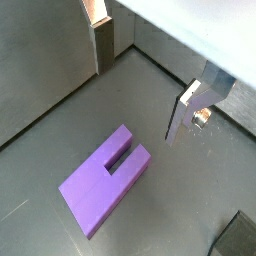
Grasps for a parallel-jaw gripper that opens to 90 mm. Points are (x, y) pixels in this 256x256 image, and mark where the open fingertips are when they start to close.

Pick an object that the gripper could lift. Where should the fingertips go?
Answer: [[89, 152], [129, 207]]

